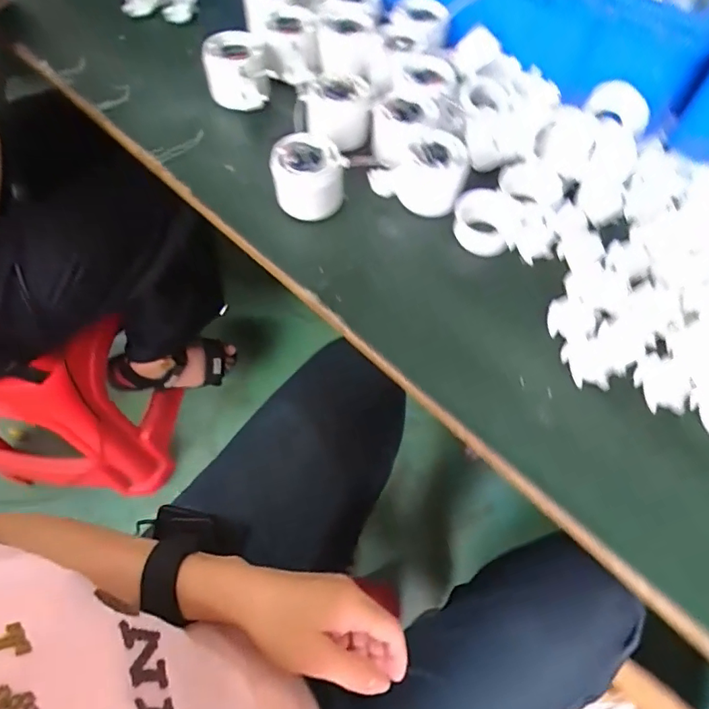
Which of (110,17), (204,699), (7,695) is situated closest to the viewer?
(7,695)

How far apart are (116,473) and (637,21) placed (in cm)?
101.1

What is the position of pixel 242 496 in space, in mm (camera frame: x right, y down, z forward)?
(-132, 167, 598)

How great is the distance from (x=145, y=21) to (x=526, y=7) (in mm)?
435

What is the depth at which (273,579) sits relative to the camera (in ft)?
1.150

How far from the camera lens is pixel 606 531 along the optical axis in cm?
36.5

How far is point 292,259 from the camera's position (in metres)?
0.489

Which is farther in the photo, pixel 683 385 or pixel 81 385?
pixel 81 385

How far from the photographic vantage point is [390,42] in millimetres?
507

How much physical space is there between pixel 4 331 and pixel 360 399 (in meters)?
0.430

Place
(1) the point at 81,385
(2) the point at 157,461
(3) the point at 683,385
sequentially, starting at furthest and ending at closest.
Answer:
(2) the point at 157,461 > (1) the point at 81,385 > (3) the point at 683,385

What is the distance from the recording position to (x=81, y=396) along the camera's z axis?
79.7 centimetres

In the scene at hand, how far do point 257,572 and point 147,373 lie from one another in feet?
2.132

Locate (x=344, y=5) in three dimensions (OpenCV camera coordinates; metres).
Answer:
(-0.011, -0.377, 0.548)

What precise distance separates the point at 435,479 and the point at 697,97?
802 millimetres

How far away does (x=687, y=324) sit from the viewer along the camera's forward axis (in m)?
0.401

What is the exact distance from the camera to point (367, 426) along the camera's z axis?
2.007 feet

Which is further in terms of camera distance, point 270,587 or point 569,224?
point 569,224

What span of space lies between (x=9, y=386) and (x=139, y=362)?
0.687 ft

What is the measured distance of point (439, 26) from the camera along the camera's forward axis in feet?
1.802

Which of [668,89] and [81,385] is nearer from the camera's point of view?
[668,89]

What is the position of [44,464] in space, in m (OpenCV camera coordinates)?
(-0.558, 0.197, 0.916)

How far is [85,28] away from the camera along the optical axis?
2.141ft
